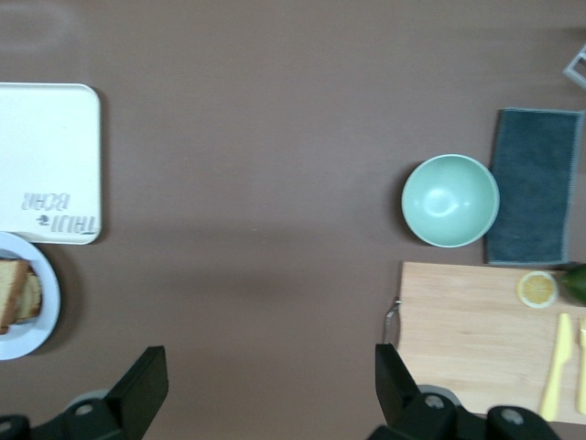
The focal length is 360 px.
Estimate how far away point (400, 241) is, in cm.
56.5
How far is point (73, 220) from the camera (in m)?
0.602
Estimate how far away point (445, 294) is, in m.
0.554
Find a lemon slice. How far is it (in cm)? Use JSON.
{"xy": [536, 286], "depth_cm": 54.0}
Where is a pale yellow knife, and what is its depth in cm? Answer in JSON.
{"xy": [564, 339], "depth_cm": 54.4}
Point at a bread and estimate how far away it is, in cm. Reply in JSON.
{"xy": [13, 269], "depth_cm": 56.0}
